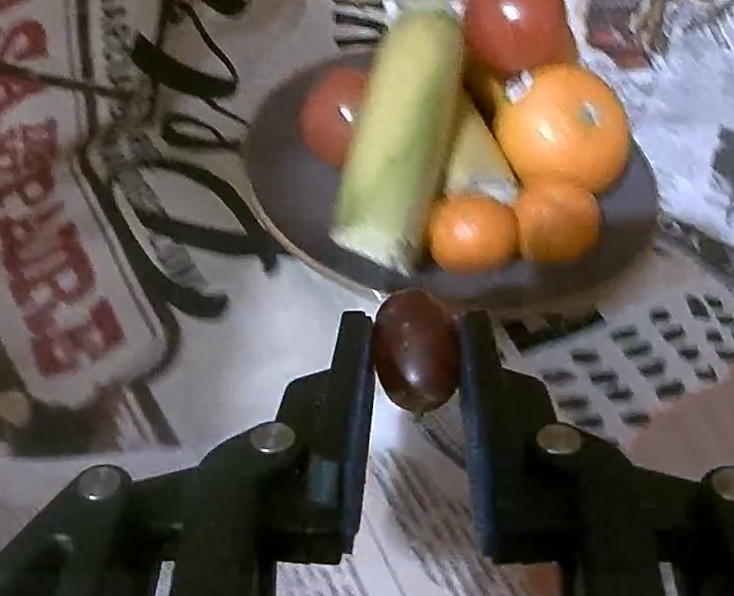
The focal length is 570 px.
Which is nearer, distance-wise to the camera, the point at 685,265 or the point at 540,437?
the point at 540,437

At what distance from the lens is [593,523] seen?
0.066 metres

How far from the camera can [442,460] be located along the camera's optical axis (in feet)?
0.605

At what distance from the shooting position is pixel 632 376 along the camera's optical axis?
0.669 feet

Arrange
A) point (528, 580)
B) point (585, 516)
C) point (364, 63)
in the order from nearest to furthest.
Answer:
point (585, 516), point (528, 580), point (364, 63)

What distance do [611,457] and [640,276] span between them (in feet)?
0.592

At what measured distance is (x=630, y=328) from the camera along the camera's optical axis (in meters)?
0.218

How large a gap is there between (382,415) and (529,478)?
0.121 m

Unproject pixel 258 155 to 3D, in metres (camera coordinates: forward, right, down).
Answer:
(0.244, -0.049, -0.061)

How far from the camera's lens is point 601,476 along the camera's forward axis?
0.074 metres

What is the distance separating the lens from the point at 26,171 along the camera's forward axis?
9.29 inches

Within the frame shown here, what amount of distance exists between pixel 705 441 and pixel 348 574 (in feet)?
0.440

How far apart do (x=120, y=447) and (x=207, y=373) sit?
0.043 meters

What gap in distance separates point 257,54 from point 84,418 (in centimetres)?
23.3

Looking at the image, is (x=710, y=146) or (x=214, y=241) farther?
(x=710, y=146)

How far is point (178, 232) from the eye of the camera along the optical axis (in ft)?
0.771

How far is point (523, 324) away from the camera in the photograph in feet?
0.729

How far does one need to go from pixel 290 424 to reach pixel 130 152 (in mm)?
228

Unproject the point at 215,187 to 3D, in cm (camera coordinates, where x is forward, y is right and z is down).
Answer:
(25.2, -7.0, -4.9)

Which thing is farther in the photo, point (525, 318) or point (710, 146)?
point (710, 146)

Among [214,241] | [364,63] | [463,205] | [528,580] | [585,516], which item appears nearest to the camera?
[585,516]

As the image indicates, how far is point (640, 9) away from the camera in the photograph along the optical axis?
398 millimetres

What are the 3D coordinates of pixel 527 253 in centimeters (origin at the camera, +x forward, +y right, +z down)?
(21.8, 6.3, -1.7)
